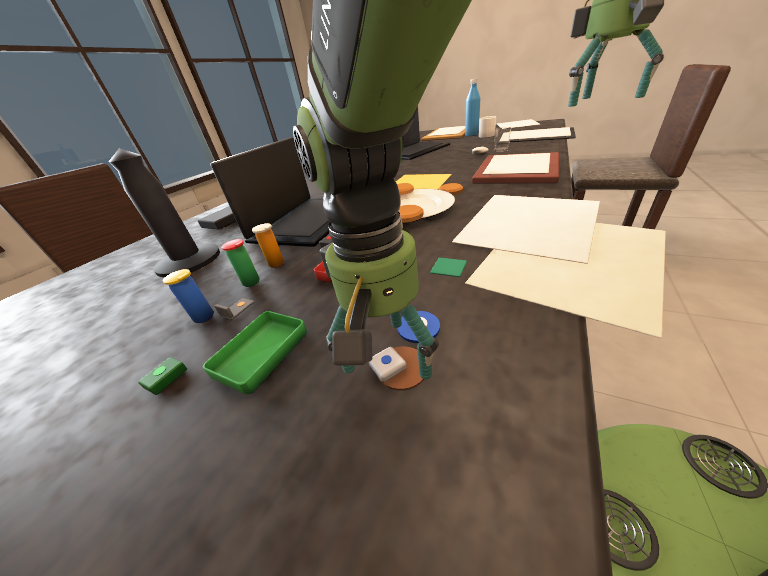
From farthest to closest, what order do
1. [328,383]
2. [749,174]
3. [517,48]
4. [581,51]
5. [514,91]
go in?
[514,91], [517,48], [581,51], [749,174], [328,383]

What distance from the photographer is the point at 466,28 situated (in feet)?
10.903

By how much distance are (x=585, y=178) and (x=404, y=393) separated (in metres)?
1.868

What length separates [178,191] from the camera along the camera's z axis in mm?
2951

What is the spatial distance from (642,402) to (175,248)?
160.8 centimetres

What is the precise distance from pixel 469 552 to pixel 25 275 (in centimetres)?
334.4

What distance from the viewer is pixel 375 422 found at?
0.324 metres

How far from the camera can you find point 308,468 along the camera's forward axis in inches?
11.57

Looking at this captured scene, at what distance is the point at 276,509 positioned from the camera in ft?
0.879

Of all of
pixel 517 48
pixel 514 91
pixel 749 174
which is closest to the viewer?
pixel 749 174

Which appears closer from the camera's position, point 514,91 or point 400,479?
point 400,479

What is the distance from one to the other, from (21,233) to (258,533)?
3.214 m

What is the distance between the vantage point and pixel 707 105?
125.9cm

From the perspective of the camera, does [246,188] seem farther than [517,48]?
No

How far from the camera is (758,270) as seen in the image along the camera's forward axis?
1.517m

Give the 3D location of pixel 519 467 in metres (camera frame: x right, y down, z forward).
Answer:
(0.130, 0.172, 0.269)

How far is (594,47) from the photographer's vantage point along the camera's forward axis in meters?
0.448

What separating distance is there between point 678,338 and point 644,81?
51.37 inches

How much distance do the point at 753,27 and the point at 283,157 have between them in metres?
4.389

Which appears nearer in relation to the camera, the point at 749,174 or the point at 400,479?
the point at 400,479

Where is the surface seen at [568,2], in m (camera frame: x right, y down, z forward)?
(1.891, -2.926, 2.876)

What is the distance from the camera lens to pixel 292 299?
21.65 inches

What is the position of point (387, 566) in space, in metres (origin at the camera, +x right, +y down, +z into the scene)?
(0.003, 0.224, 0.226)
